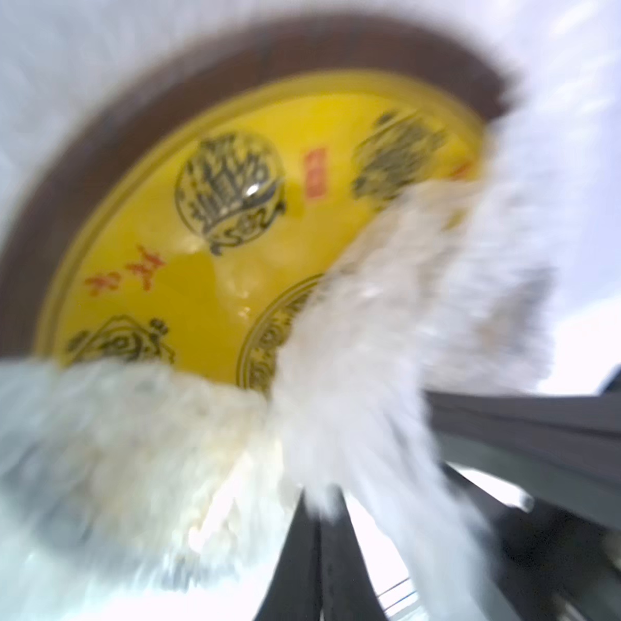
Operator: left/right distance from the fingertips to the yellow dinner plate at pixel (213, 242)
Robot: Left: 2.6 centimeters
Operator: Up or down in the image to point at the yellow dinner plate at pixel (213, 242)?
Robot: Up
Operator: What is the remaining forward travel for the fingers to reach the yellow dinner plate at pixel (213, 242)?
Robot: 1.5 centimeters
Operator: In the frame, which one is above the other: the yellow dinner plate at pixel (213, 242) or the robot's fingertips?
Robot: The yellow dinner plate at pixel (213, 242)
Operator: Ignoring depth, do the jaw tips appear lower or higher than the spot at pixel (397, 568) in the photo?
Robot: Higher
